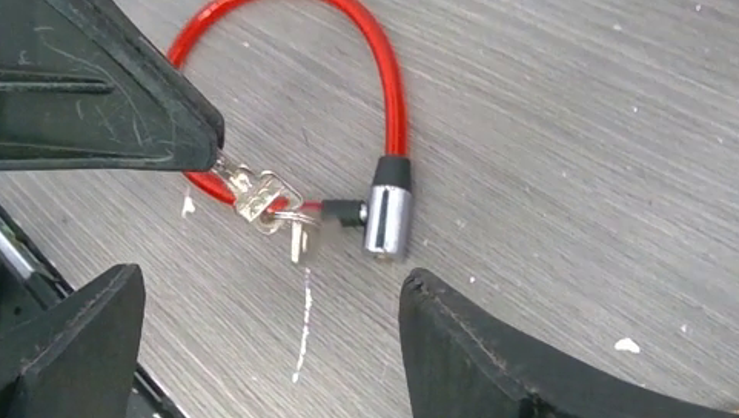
Which is the far one, the spot at pixel (729, 202) or the spot at pixel (358, 136)? Reply in plain English.
I'd go with the spot at pixel (358, 136).
Determine whether the spot at pixel (533, 411) is positioned at a distance of less than 0.04 m from the camera. Write 1 for yes and 0 for no.
0
Estimate how far from the lens the spot at pixel (65, 334) is. I need it in metres. Reply in plain English.
Roughly 0.097 m from the viewpoint.
What's the range from the camera to the spot at pixel (725, 79), in metres? Reply in plain English.
Close to 0.384 m.
How much is the distance from the spot at pixel (533, 411) to the spot at pixel (358, 136), in metres? Reply in plain English.
It's about 0.362 m.
What's the range from the camera to the spot at pixel (329, 218), in metres? Reply in plain English.
Around 0.405 m.
From this vantage point, how far off is the spot at pixel (337, 355), in metres? Reply in plain English.
Close to 0.388 m.
dist the spot at pixel (329, 218) to the spot at pixel (65, 334), in metres? Reply in plain English.
Close to 0.309 m.
